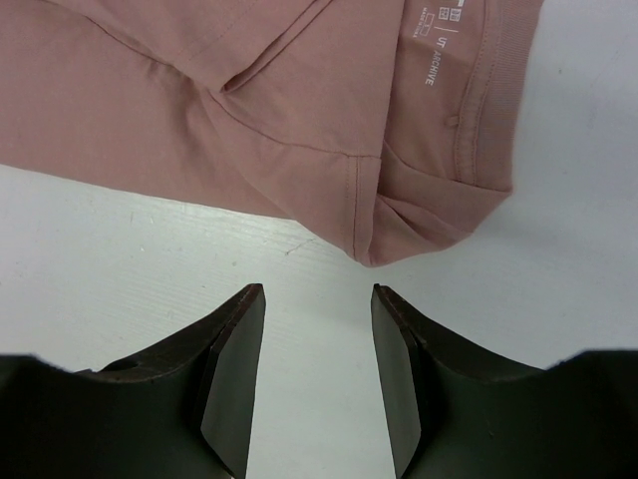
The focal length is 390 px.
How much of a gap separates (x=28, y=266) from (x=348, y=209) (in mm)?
233

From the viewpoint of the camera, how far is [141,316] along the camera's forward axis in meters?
0.275

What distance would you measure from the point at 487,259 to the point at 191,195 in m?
0.177

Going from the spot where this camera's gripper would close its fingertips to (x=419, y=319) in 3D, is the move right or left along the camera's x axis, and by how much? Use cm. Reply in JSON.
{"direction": "right", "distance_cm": 2.7}

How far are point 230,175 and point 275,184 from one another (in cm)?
3.9

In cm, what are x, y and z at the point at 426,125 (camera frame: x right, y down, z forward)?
(5.7, -5.8, 20.3)

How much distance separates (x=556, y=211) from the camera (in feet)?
0.693

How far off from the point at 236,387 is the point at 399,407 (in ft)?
0.137

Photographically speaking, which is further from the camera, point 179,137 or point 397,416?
point 179,137

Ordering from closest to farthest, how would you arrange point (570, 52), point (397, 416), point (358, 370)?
point (397, 416)
point (570, 52)
point (358, 370)

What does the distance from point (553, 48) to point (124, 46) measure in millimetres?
216

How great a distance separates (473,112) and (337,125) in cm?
6.9

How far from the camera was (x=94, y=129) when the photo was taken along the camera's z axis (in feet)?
0.737

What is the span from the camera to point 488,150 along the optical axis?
20.2 centimetres

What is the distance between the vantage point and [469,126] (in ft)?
0.655

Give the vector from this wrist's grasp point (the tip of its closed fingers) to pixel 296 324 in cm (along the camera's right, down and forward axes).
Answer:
(-1.3, 3.7, 11.1)

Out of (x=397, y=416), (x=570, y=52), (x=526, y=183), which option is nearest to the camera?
(x=397, y=416)

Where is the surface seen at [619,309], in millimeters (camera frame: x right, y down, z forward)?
(178, 42, 227)

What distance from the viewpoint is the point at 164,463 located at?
6.3 cm

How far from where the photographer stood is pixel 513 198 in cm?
21.2

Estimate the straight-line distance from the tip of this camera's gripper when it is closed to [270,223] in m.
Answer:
0.096

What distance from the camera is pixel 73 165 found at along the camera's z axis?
234mm

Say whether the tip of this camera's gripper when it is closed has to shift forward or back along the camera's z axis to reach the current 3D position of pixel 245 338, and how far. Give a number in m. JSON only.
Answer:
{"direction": "back", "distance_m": 0.035}

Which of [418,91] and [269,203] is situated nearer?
[418,91]

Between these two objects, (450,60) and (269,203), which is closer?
(450,60)

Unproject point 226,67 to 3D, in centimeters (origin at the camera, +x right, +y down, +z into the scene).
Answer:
(-4.3, -8.4, 19.2)

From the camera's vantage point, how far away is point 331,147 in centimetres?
19.4
